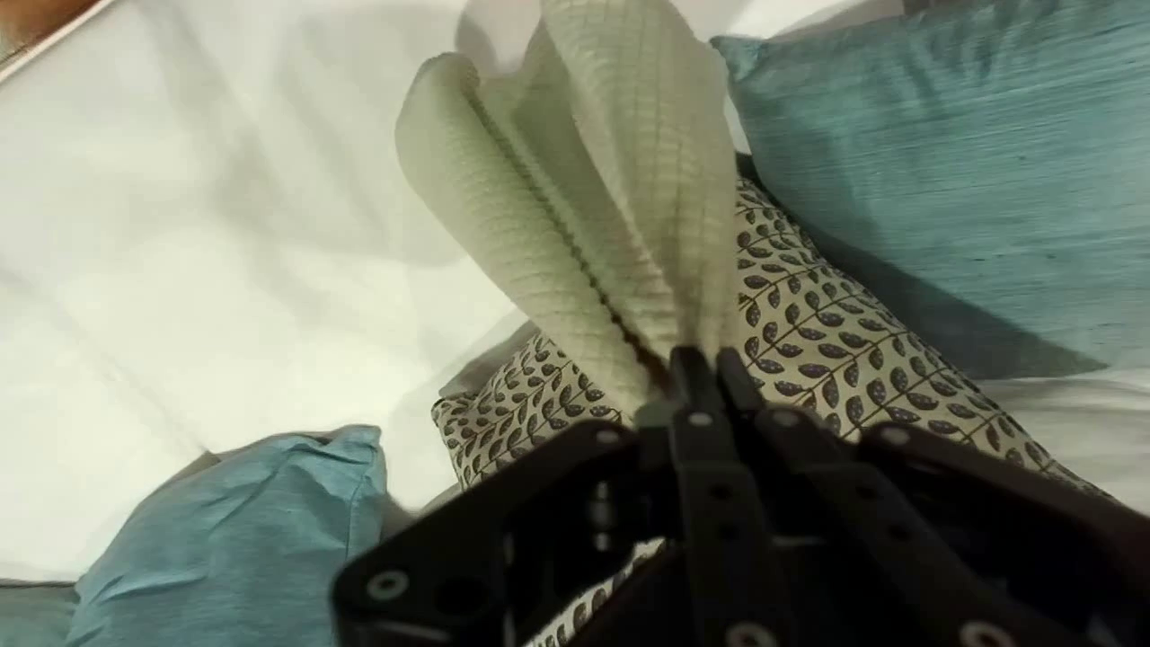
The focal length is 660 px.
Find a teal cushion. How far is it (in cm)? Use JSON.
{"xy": [213, 573], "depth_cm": 68.1}
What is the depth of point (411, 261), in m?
0.688
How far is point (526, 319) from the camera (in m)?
0.729
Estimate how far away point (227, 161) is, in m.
0.625
